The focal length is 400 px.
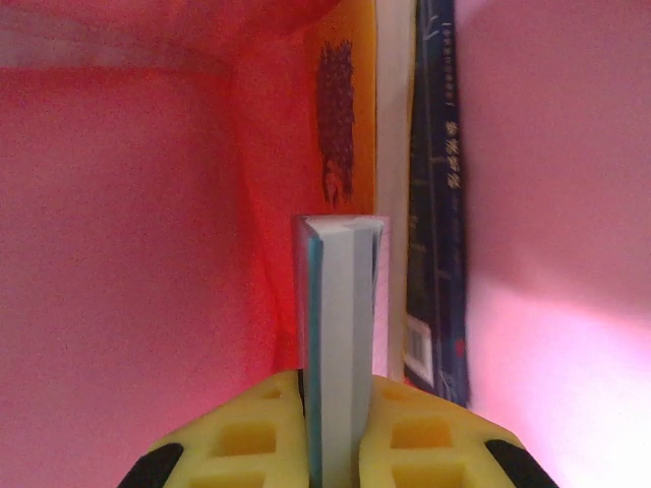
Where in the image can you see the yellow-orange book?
(351, 102)

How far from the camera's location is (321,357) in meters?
0.06

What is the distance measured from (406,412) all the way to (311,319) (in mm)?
27

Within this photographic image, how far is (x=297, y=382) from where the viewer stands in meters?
0.09

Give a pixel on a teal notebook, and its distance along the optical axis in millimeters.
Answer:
[341,295], 62 millimeters

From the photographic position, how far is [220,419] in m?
0.07

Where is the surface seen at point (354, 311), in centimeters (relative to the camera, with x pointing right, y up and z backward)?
(0.4, -1.1, -6.4)

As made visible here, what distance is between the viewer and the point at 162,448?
0.06 meters

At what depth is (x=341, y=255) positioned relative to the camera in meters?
0.06

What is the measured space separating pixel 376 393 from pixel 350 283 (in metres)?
0.03

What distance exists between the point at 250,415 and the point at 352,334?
0.083ft

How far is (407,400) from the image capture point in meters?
0.08

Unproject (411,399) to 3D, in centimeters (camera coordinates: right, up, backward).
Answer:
(1.6, -3.0, -7.6)

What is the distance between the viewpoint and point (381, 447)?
6.0 centimetres

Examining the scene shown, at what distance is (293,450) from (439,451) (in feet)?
0.07

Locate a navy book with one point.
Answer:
(437, 203)

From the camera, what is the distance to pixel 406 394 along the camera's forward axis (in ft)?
0.26
